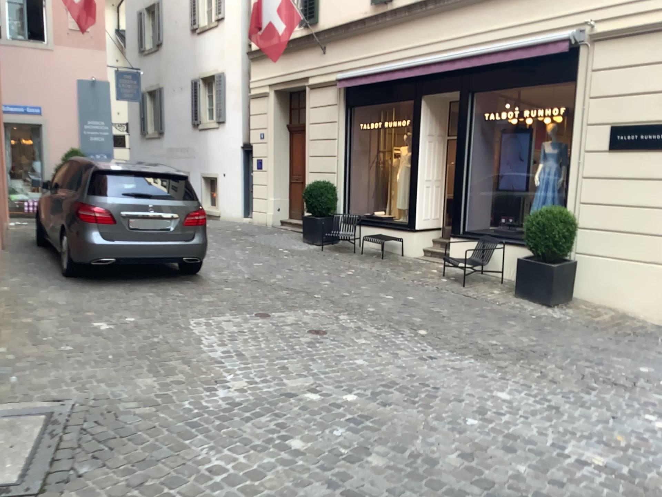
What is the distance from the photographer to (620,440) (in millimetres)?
3318

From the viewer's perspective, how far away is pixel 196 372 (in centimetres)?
383

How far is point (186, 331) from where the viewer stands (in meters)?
4.86

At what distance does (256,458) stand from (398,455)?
0.74 metres

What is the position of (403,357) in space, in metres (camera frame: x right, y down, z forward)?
(0.66, 0.92, 4.64)

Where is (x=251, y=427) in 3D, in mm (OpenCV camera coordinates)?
(-413, 985, 3021)

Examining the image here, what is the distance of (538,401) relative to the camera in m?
3.87

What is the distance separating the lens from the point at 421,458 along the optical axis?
2828 mm

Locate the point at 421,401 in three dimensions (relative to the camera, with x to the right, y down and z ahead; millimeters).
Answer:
(641, 1017, 3650)

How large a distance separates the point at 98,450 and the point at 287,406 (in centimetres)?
112

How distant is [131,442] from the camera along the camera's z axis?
108 inches

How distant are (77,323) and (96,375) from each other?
1.35 metres

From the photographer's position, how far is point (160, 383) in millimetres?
3578

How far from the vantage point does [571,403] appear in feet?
12.8

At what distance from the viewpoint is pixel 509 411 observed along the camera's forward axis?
11.8 ft
